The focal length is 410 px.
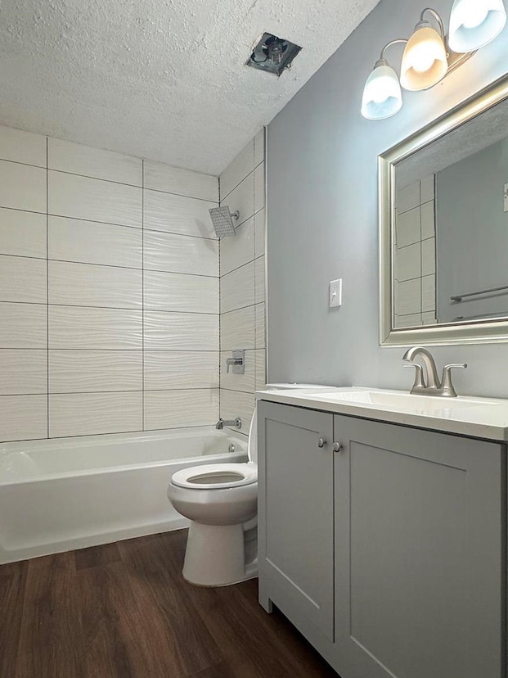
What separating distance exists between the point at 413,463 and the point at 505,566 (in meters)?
0.24

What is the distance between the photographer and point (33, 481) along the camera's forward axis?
1.96 meters

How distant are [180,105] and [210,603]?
241 cm

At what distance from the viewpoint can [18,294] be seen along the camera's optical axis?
2489 mm

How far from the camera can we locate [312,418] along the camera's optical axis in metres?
1.22

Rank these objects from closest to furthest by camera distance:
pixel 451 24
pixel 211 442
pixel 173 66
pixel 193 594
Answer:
pixel 451 24 < pixel 193 594 < pixel 173 66 < pixel 211 442

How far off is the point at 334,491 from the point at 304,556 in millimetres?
277

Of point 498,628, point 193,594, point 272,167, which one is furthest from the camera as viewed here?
point 272,167

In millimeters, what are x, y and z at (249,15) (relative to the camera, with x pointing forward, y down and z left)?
(1650, -1310, 17)

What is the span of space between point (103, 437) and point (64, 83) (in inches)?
80.4

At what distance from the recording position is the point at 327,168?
1888 millimetres

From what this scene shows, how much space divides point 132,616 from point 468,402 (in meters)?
1.37

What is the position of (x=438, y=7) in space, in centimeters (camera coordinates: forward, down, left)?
(134, -109, -61)

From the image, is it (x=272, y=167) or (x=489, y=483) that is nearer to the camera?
(x=489, y=483)

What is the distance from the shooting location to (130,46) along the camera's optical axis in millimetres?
1810

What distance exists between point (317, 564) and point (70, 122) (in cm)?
262

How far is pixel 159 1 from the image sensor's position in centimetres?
158

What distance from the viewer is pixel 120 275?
2.78 m

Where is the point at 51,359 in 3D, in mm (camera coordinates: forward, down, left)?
(2559, 126, 1276)

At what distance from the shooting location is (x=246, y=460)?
2.39 m

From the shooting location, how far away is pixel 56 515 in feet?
6.58

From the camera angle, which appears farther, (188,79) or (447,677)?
(188,79)
